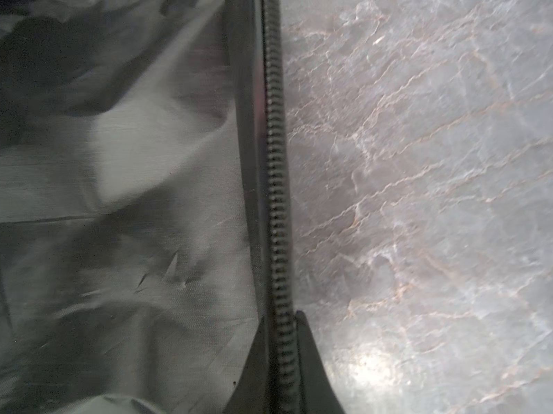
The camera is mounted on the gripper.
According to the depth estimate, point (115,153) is 16.9 cm from the camera.
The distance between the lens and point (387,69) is 15.4 cm.
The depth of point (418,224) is 14.4 cm.
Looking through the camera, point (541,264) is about 12.9 cm away.
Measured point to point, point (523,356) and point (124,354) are 24.3 cm apart.
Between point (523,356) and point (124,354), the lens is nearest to point (523,356).
